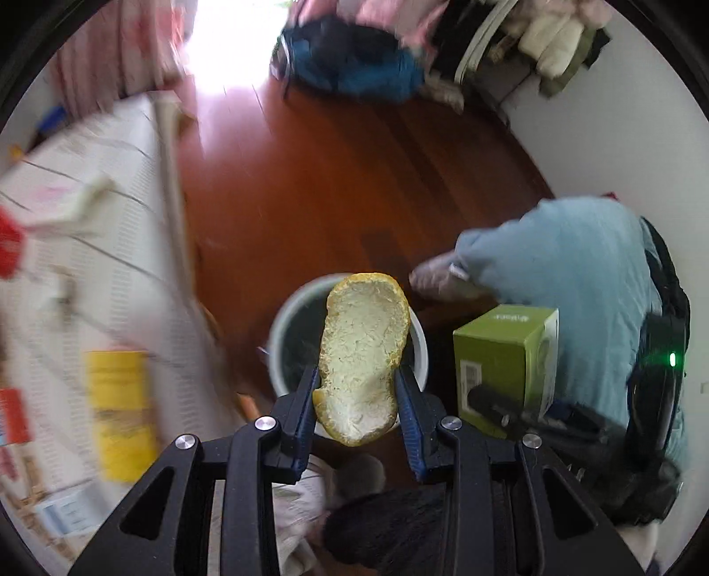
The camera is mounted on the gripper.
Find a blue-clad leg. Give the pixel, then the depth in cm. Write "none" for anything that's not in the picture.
(572, 284), 25.6cm
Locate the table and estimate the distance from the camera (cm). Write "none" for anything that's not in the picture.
(133, 231), 17.0cm
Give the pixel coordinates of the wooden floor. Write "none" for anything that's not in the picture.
(337, 186)
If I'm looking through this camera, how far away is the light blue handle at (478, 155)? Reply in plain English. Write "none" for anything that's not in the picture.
none
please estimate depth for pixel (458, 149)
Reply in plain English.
Pixel (458, 149) has a depth from the camera of 112.1cm.
